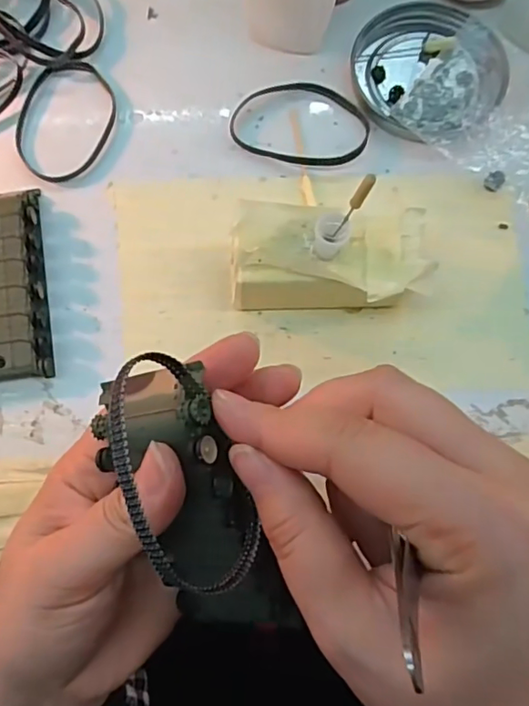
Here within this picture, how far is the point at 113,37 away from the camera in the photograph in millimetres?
309

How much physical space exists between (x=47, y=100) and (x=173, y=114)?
0.066m

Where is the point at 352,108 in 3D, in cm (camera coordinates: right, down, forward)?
(4.5, -12.5, 30.2)

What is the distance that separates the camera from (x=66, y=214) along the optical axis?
0.278m

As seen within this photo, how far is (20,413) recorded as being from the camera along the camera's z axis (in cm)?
24.8

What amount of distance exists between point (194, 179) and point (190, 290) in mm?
61

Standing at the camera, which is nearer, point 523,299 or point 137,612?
point 137,612

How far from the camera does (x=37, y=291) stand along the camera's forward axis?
9.85 inches

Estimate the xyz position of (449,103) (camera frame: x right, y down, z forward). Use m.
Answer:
(0.094, -0.127, 0.304)

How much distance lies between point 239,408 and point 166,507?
38 mm

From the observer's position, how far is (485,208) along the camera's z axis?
0.288 metres

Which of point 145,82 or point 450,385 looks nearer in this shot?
point 450,385

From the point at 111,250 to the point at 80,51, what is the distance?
0.373 feet

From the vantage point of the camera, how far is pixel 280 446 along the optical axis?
5.91 inches

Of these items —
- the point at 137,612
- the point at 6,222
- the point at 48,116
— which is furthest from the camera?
the point at 48,116

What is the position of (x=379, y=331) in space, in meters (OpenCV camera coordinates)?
(0.053, -0.009, 0.269)

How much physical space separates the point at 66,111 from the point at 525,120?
0.766 feet

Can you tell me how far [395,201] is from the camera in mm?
252

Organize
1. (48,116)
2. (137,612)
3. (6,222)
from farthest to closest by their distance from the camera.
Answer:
(48,116)
(6,222)
(137,612)

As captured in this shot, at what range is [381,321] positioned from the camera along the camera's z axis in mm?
270

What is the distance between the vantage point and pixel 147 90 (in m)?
0.300

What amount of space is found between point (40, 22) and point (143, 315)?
0.176 metres
